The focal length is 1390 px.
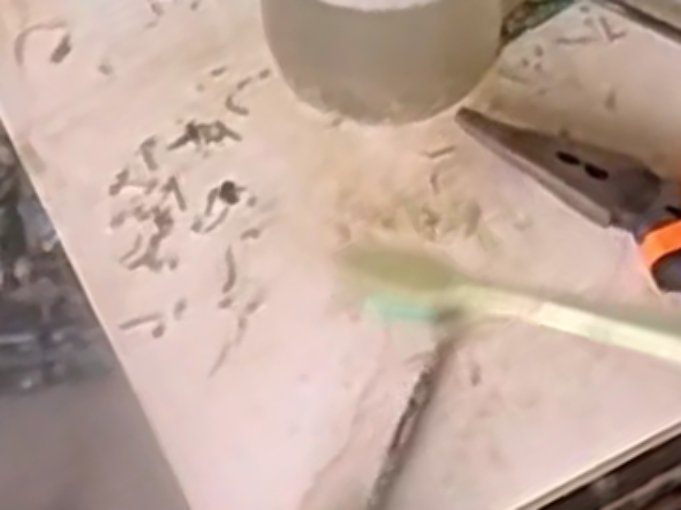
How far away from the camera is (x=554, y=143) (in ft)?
1.339

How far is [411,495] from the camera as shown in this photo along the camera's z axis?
0.363m

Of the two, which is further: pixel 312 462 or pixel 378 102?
pixel 378 102

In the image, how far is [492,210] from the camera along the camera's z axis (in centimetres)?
40.7

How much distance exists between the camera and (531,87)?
432mm

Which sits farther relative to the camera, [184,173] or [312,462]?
[184,173]

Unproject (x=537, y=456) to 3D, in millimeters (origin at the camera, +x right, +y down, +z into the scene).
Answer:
(52, 53, 367)

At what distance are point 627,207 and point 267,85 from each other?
0.118m

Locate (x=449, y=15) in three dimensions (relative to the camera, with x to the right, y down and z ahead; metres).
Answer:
(0.031, -0.069, 0.396)

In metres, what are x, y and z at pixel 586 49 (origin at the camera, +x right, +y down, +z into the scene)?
(0.078, -0.065, 0.437)

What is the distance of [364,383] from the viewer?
37.7 cm

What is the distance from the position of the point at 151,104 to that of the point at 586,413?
16.3 centimetres

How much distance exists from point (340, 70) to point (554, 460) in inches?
4.99

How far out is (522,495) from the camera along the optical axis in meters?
0.364

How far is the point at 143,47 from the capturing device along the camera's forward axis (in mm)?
440

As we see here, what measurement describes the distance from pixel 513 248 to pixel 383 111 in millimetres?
55

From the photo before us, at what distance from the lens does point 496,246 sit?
15.80 inches

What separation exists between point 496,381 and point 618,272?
0.050 metres

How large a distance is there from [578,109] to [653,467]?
115mm

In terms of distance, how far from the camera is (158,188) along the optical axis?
1.349ft
